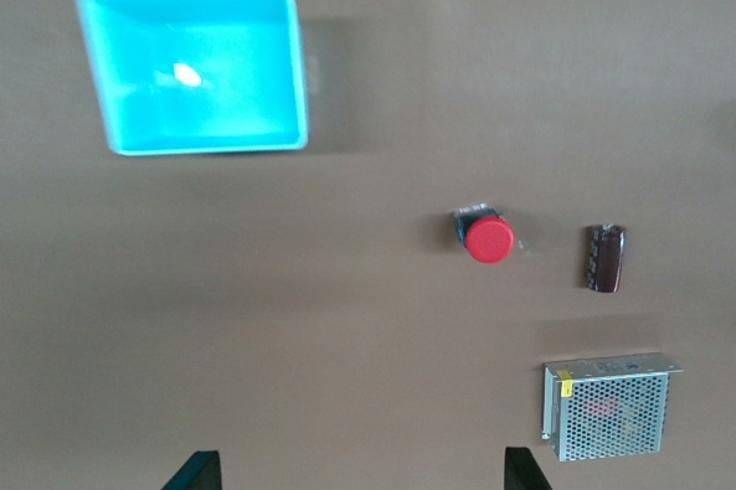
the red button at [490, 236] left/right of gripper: right
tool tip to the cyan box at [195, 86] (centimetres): 37.2
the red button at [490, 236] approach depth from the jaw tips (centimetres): 22.8
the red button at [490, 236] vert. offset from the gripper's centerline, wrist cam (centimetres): 7.6 up
